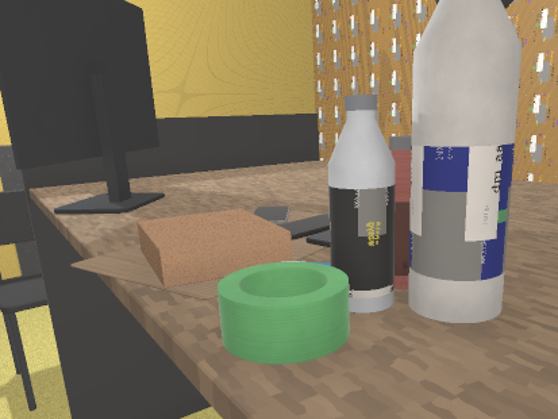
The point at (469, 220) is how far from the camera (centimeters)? 39 centimetres
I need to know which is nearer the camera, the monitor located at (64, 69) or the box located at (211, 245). The box
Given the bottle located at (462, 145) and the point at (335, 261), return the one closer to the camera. The bottle located at (462, 145)
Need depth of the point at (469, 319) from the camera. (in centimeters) 40 centimetres
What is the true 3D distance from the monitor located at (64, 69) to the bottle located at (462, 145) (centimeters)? 85 centimetres
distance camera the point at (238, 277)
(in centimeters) 42 centimetres
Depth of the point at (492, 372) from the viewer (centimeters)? 32 centimetres
